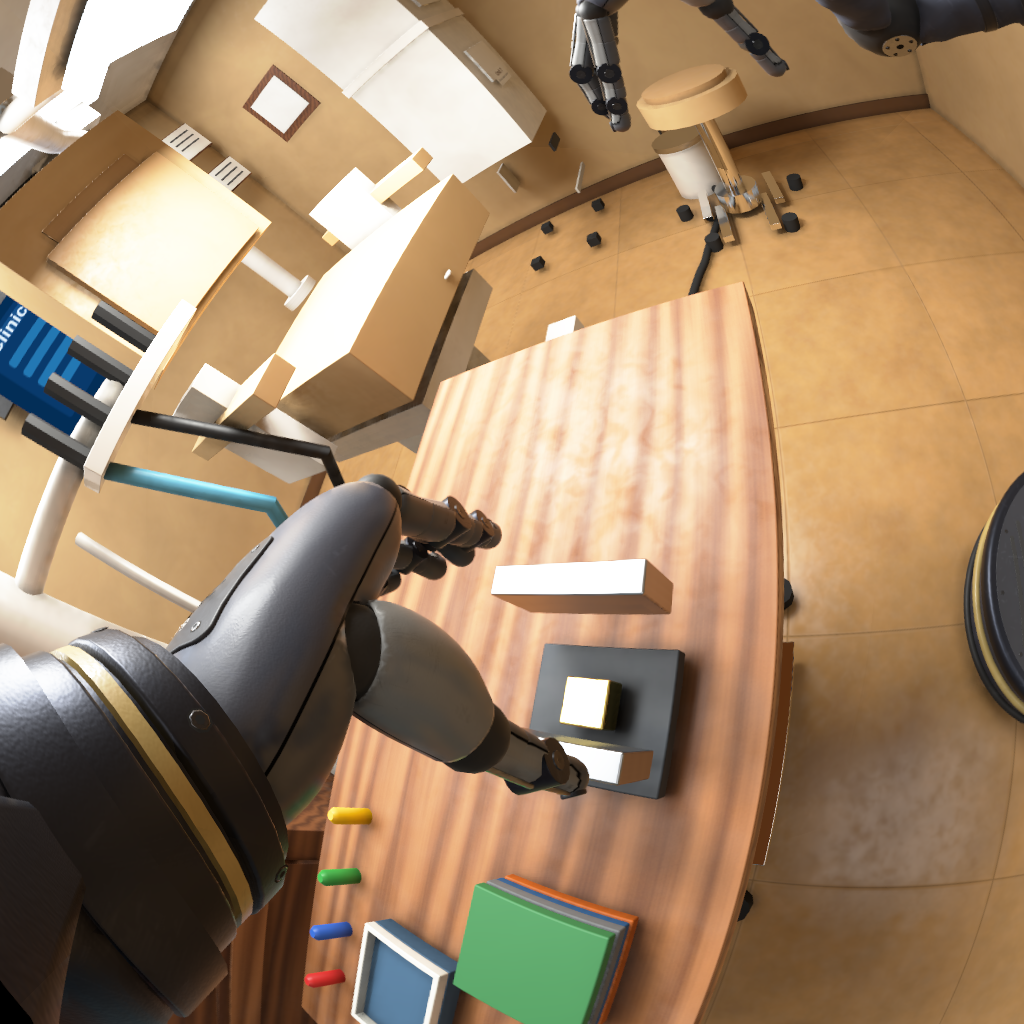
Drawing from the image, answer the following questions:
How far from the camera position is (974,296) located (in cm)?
83.8

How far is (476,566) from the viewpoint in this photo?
542mm

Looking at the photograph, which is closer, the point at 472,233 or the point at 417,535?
the point at 417,535

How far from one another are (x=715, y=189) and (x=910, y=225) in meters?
0.870

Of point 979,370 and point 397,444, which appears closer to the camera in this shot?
point 979,370

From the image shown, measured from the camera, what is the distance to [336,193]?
109.7 centimetres

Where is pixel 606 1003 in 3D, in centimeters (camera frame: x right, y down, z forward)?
(7.7, 40.0, 22.0)

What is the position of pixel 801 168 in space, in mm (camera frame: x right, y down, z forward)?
(1384, -1643, 1488)

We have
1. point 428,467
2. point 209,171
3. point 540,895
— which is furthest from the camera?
point 209,171

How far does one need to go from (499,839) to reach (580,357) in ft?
1.871

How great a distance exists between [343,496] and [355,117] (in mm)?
3239

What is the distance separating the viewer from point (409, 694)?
93 millimetres

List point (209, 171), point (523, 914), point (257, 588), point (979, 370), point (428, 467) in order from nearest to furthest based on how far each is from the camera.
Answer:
point (257, 588) < point (523, 914) < point (428, 467) < point (979, 370) < point (209, 171)

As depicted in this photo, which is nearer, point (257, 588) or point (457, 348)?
point (257, 588)

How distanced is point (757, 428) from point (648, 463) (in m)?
0.116

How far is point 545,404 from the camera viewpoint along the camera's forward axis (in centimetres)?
58.9

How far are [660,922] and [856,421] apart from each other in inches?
50.36

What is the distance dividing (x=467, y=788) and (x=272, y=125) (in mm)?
3619

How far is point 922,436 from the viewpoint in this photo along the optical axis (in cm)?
88.4

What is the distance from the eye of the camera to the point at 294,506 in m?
2.728

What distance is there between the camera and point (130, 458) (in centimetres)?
190.7

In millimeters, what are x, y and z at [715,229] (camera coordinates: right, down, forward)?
(882, -1225, 1627)

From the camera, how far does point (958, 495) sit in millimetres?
774
